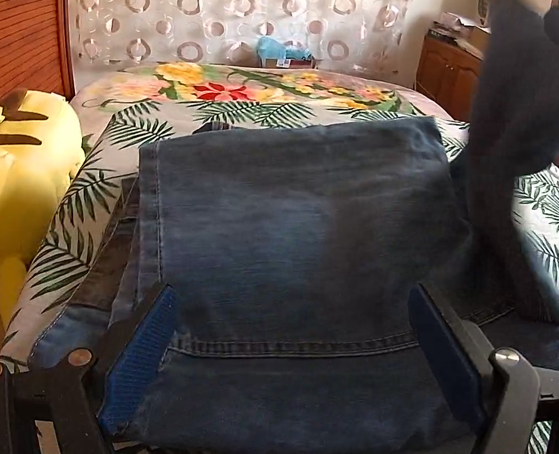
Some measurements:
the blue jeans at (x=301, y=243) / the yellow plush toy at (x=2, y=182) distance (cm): 42.4
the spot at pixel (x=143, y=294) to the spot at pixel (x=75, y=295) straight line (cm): 5.2
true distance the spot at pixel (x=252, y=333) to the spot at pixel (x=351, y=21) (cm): 219.6
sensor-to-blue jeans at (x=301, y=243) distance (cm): 22.1
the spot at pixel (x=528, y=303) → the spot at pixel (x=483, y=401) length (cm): 16.0
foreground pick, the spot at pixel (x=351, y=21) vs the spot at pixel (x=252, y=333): spot at pixel (x=252, y=333)
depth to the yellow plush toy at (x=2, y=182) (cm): 35.3
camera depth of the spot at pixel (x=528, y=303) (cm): 17.2
